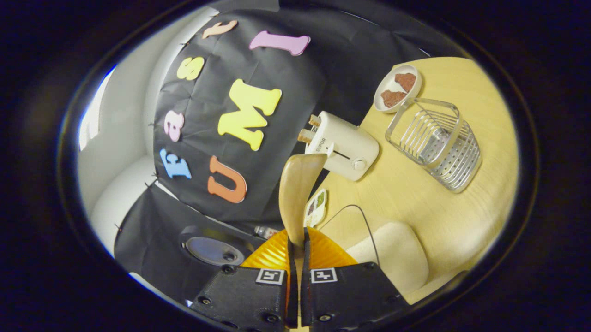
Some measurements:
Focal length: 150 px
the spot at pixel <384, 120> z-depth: 37.9 cm.
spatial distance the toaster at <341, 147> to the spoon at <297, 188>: 25.7 cm.
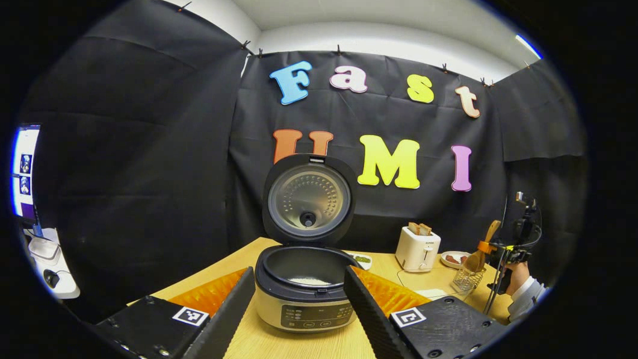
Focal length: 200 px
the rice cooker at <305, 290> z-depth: 25.3 cm.
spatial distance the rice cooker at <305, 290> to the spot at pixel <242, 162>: 83.6 cm.
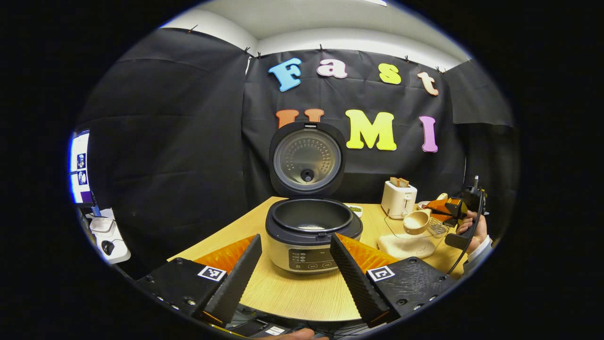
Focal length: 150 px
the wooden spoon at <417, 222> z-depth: 27.2 cm.
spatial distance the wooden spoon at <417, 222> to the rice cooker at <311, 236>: 27.3 cm.
